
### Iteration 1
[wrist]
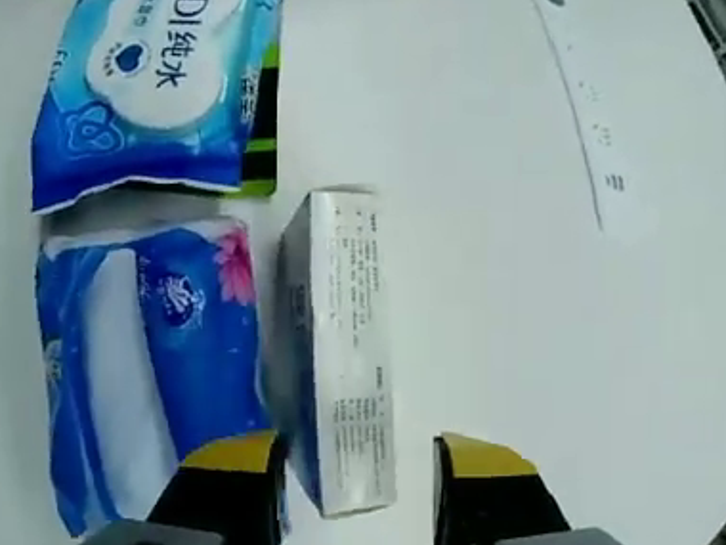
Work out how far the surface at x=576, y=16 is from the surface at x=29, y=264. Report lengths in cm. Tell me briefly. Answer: Approximately 49.8 cm.
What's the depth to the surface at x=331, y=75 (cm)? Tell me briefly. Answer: Depth: 21.6 cm.
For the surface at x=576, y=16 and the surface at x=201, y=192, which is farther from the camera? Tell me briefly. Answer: The surface at x=576, y=16 lies farther out.

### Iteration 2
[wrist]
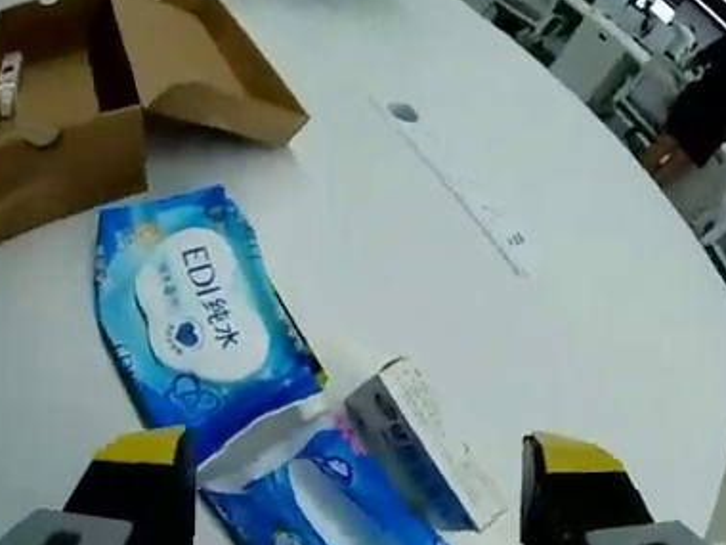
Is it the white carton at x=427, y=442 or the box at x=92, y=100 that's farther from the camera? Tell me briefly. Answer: Farther: the box
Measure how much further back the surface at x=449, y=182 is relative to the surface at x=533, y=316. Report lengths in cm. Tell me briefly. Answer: The gap is 6.2 cm.
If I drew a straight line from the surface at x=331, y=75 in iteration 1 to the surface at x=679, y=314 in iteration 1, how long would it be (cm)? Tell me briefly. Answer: It comes to 37.0 cm.
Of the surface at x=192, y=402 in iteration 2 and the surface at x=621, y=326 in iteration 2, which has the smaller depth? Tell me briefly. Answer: That would be the surface at x=192, y=402 in iteration 2.

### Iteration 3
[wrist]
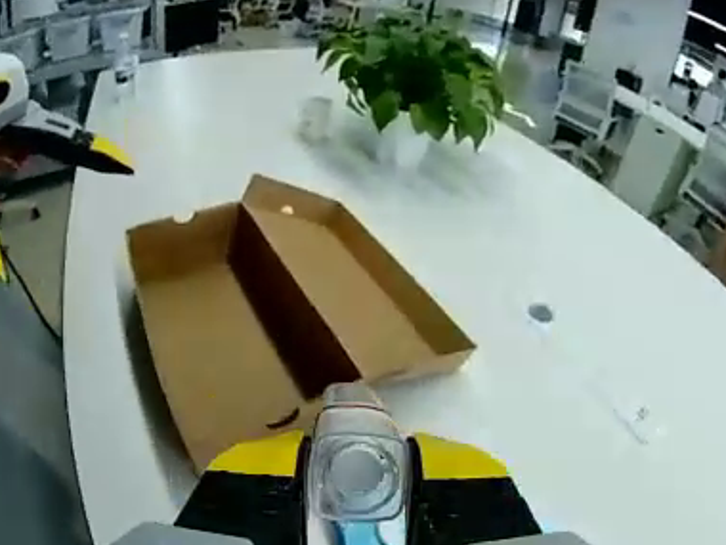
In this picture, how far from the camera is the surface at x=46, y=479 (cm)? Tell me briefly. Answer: 25.2 cm.
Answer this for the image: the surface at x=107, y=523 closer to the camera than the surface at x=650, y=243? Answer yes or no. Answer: yes
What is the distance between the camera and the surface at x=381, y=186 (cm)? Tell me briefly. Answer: 74.7 cm, roughly.
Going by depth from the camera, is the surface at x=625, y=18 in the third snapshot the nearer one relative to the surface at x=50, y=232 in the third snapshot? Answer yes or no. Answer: no

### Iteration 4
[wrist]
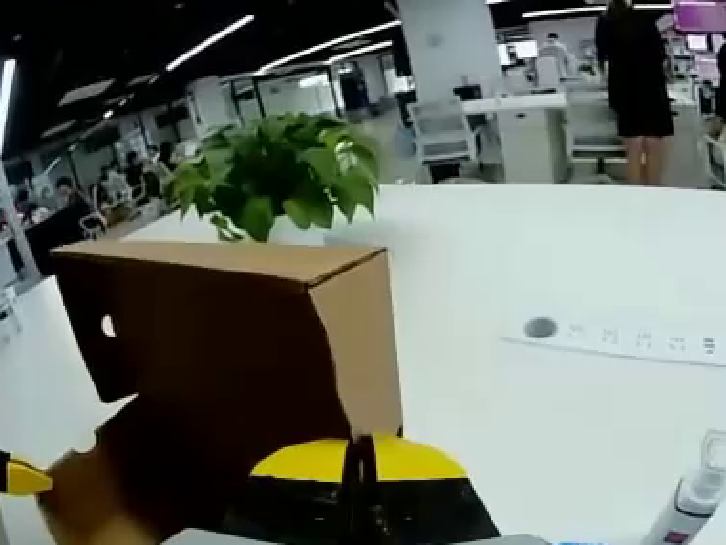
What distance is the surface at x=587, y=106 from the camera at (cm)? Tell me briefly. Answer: About 250.2 cm.
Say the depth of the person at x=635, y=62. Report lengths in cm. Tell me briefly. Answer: The person at x=635, y=62 sits about 181.8 cm away.

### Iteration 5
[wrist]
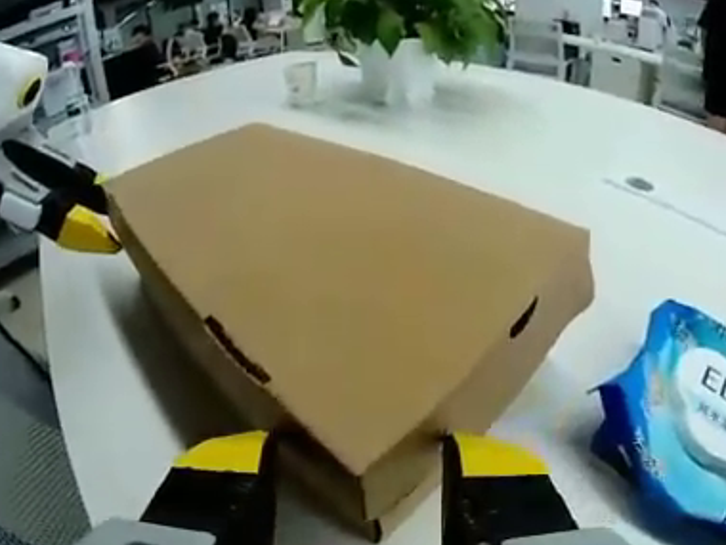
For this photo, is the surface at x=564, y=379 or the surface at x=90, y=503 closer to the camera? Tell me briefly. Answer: The surface at x=90, y=503 sits closer.
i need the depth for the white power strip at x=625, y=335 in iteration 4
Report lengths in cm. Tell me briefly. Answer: That's 39.1 cm.
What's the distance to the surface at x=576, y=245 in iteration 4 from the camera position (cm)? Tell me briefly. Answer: It's roughly 60.8 cm from the lens.
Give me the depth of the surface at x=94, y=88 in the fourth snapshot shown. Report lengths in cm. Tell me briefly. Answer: It's 446.7 cm away.
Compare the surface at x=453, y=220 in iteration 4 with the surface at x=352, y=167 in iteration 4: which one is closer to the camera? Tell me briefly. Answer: That's the surface at x=352, y=167 in iteration 4.
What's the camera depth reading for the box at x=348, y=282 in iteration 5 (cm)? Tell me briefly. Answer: Its depth is about 14.4 cm.
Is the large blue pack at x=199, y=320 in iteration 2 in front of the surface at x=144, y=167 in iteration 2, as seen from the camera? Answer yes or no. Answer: yes
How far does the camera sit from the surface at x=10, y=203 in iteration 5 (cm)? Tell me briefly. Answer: About 18.8 cm.
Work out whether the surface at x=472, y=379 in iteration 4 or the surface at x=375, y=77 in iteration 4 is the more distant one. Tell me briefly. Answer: Farther: the surface at x=375, y=77 in iteration 4
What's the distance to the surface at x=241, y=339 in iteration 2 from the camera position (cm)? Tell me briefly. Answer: I'd say 24.2 cm.
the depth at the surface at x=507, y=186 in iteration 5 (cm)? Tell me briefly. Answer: Its depth is about 41.5 cm.
